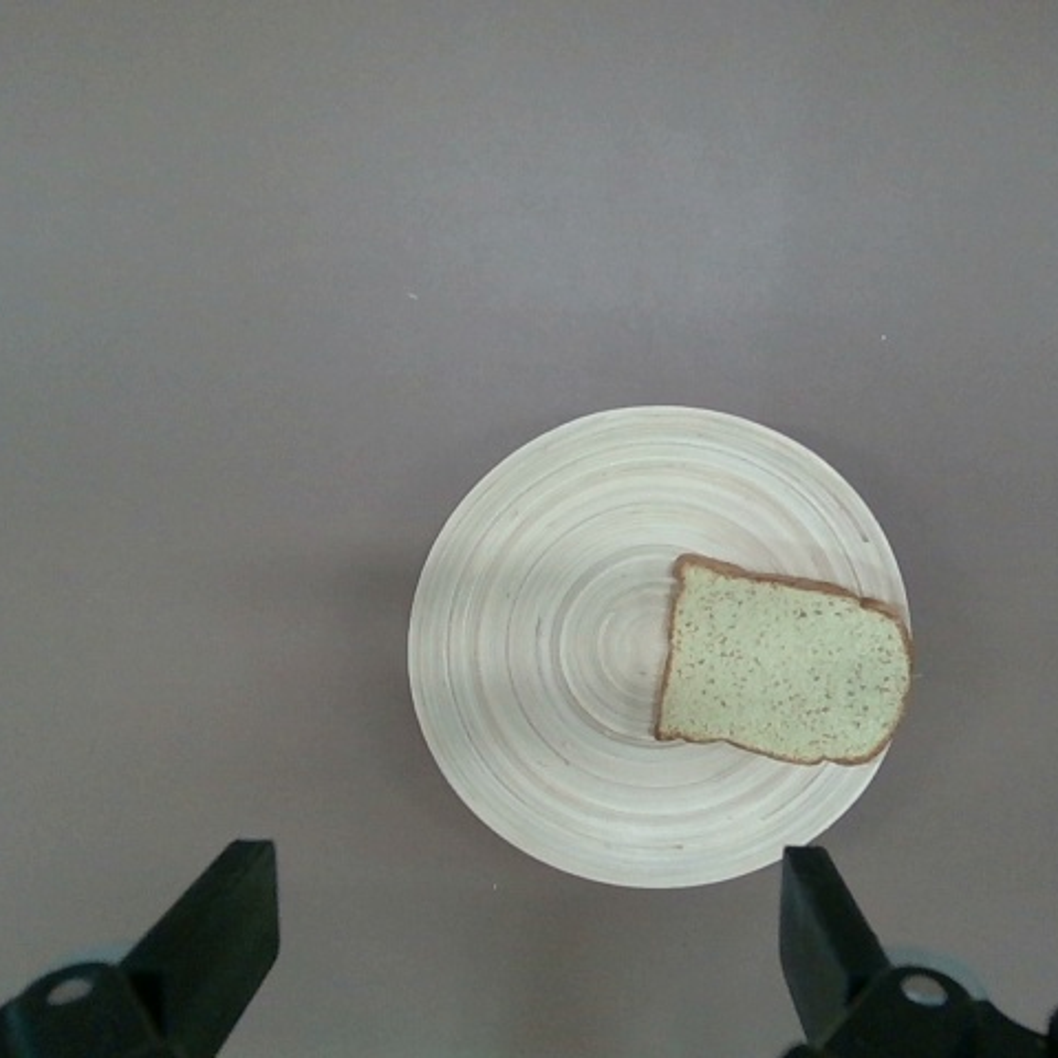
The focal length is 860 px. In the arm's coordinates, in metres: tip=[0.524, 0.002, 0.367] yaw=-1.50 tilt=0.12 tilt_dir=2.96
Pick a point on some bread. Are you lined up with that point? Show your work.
Bread: pixel (787, 666)
Going straight down, the gripper lands at: (587, 521)
Gap right in the image ≈ 0.117 m
Gap up in the image ≈ -0.081 m
Image right, in the arm's axes = (cos(yaw), sin(yaw)) = (cos(-1.50), sin(-1.50)) = (0.071, -0.997)
Image up, in the arm's axes = (-sin(yaw), cos(yaw)) = (0.997, 0.071)
Move = gap right × image right + gap up × image up = 0.117 × (0.071, -0.997) + (-0.081) × (0.997, 0.071) = (-0.072, -0.122) m
New position = tip + move = (0.524, 0.002) + (-0.072, -0.122) = (0.452, -0.120) m
Length of the move = √((-0.072)² + (-0.122)²) = 0.142 m
Lined up (within 0.02 m)? 0.142 ≥ 0.02, so no
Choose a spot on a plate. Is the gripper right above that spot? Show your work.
Plate: pixel (538, 629)
Going straight down, the gripper lands at: (587, 521)
Gap right in the image ≈ -0.031 m
Gap up in the image ≈ -0.067 m
Image right, in the arm's axes = (cos(yaw), sin(yaw)) = (cos(-1.50), sin(-1.50)) = (0.071, -0.997)
Image up, in the arm's axes = (-sin(yaw), cos(yaw)) = (0.997, 0.071)
Move = gap right × image right + gap up × image up = -0.031 × (0.071, -0.997) + (-0.067) × (0.997, 0.071) = (-0.069, 0.026) m
New position = tip + move = (0.524, 0.002) + (-0.069, 0.026) = (0.455, 0.028) m
Length of the move = √((-0.069)² + 0.026²) = 0.074 m
Lined up (within 0.02 m)? 0.074 ≥ 0.02, so no
